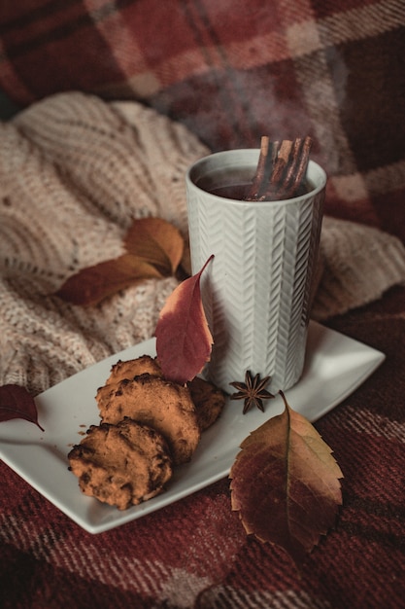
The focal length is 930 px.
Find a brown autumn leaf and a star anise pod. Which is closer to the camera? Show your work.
Brown autumn leaf: pixel (286, 483), depth ~ 50.8 cm
Star anise pod: pixel (252, 391), depth ~ 57.1 cm
Compare the depths: 50.8 < 57.1
Answer: brown autumn leaf
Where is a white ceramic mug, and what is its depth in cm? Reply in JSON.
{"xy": [253, 269], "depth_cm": 53.6}
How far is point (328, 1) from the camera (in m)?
0.719
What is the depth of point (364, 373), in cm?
59.0
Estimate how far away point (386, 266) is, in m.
0.727
